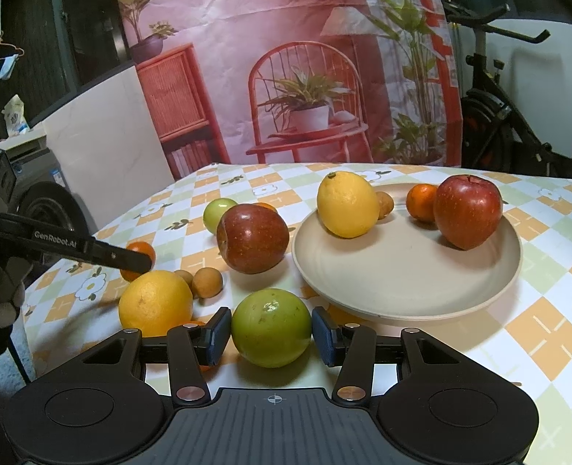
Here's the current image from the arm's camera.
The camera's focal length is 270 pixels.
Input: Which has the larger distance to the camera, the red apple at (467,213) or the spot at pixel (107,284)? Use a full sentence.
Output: For the red apple at (467,213) versus the spot at pixel (107,284), the deeper object is the spot at pixel (107,284).
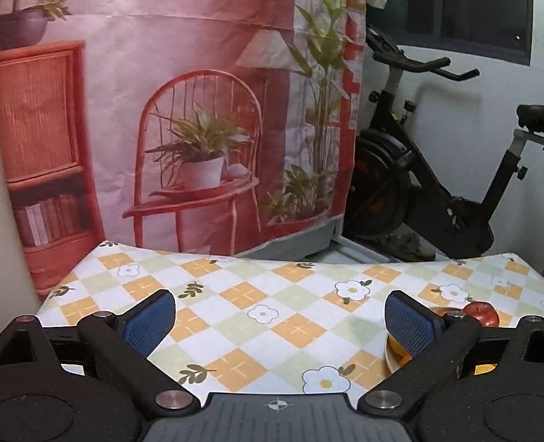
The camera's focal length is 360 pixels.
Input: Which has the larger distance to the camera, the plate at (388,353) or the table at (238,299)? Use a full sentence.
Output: For the plate at (388,353) versus the table at (238,299), the deeper object is the table.
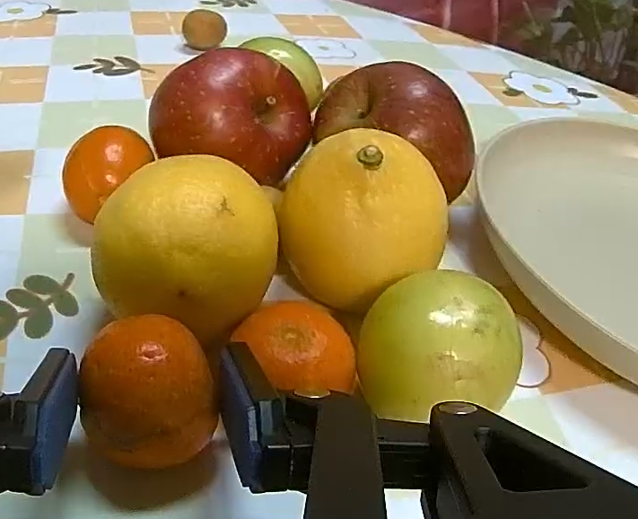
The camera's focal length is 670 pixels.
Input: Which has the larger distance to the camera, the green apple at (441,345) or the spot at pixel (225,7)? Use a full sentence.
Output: For the green apple at (441,345) versus the spot at pixel (225,7), the deeper object is the spot at pixel (225,7).
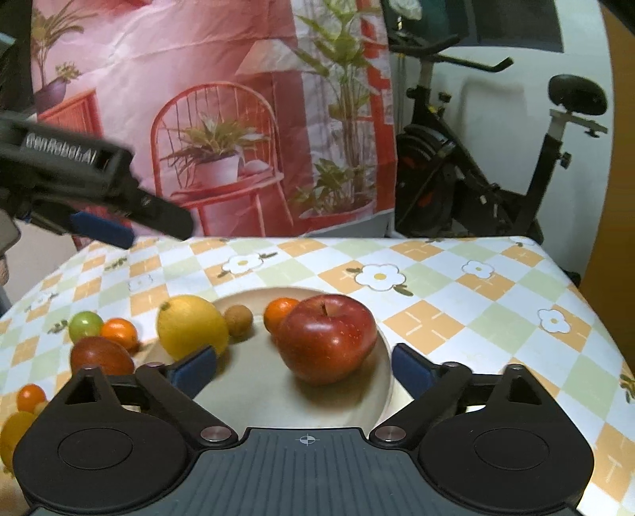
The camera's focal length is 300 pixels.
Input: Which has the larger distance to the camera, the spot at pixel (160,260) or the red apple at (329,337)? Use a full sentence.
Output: For the spot at pixel (160,260) versus the red apple at (329,337), the deeper object is the spot at pixel (160,260).
